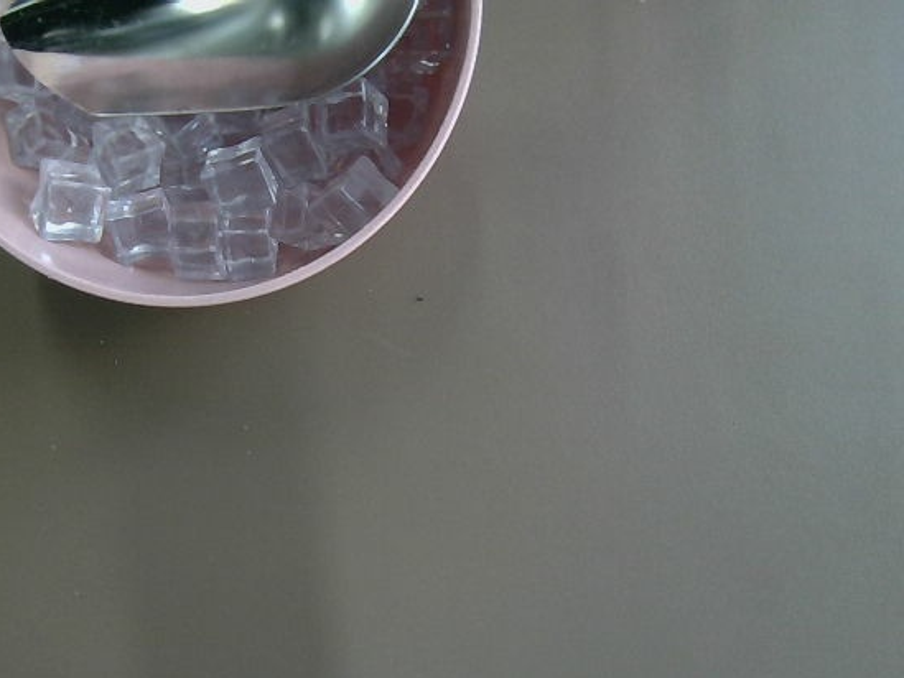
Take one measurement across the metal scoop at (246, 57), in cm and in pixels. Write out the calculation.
Actual size ≈ 13.0 cm
Endpoints: (18, 57), (382, 57)
Size in pixels = 382 − 18 = 364 px
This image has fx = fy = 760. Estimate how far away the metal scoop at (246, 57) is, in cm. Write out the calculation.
Distance = focal length × actual size ÷ size in pixels = 760 × 13.0 ÷ 364 = 27.1 cm
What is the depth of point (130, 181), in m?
0.291
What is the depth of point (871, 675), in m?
0.337
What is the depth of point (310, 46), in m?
0.248
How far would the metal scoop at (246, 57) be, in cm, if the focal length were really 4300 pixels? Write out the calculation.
Distance = focal length × actual size ÷ size in pixels = 4300 × 13.0 ÷ 364 = 153.6 cm
